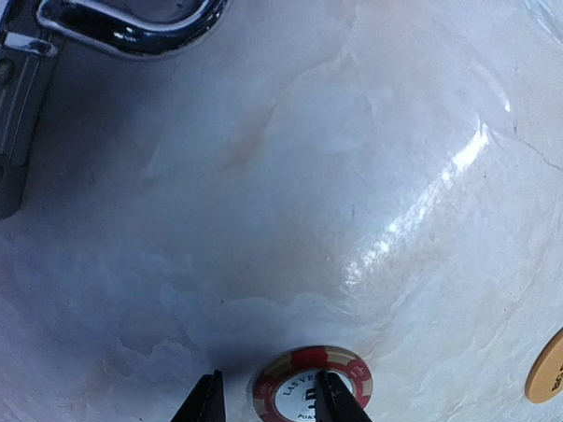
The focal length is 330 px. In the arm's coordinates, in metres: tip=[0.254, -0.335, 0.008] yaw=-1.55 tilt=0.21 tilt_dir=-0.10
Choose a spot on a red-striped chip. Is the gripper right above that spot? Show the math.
Red-striped chip: at (284, 386)
Spot straight below the gripper: (269, 384)
Offset right in the image ≈ 0.005 m
Offset up in the image ≈ -0.001 m
Image right, in the arm's axes = (cos(yaw), sin(yaw)) = (cos(-1.55), sin(-1.55)) = (0.021, -1.000)
Image up, in the arm's axes = (-sin(yaw), cos(yaw)) = (1.000, 0.021)
Move = offset right × image right + offset up × image up = 0.005 × (0.021, -1.000) + (-0.001) × (1.000, 0.021) = (-0.001, -0.005) m
Target = tip + move = (0.254, -0.335) + (-0.001, -0.005) = (0.253, -0.340) m
Distance to move = √((-0.001)² + (-0.005)²) = 0.005 m
Lined up (within 0.02 m)? 0.005 < 0.02, so yes
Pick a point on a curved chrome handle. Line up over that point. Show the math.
Curved chrome handle: at (97, 25)
Spot straight below the gripper: (269, 384)
Offset right in the image ≈ -0.032 m
Offset up in the image ≈ 0.097 m
Image right, in the arm's axes = (cos(yaw), sin(yaw)) = (cos(-1.55), sin(-1.55)) = (0.021, -1.000)
Image up, in the arm's axes = (-sin(yaw), cos(yaw)) = (1.000, 0.021)
Move = offset right × image right + offset up × image up = -0.032 × (0.021, -1.000) + 0.097 × (1.000, 0.021) = (0.096, 0.034) m
Target = tip + move = (0.254, -0.335) + (0.096, 0.034) = (0.350, -0.301) m
Distance to move = √(0.096² + 0.034²) = 0.102 m
Lined up to begin with (within 0.02 m)? 0.102 ≥ 0.02, so no
